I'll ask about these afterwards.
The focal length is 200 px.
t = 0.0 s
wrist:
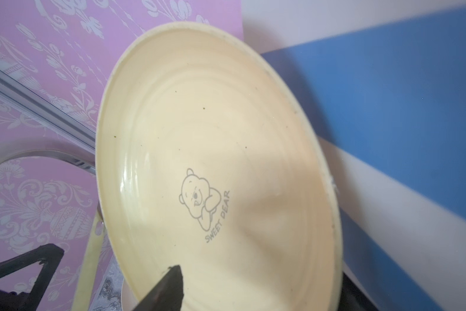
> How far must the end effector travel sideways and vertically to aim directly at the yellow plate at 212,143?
left: 2.3cm; up: 4.1cm
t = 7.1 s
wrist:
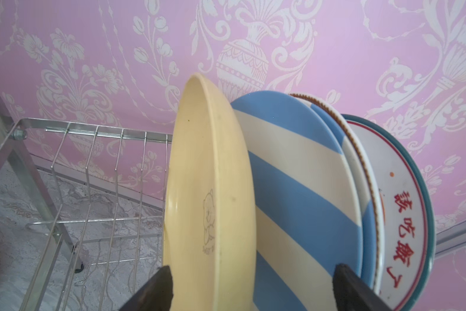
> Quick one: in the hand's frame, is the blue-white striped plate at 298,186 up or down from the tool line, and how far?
up: 1.1cm
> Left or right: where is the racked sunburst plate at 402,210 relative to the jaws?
right
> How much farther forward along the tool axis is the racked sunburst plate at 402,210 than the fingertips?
6.0cm
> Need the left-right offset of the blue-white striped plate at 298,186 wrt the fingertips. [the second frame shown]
right: 3.4cm
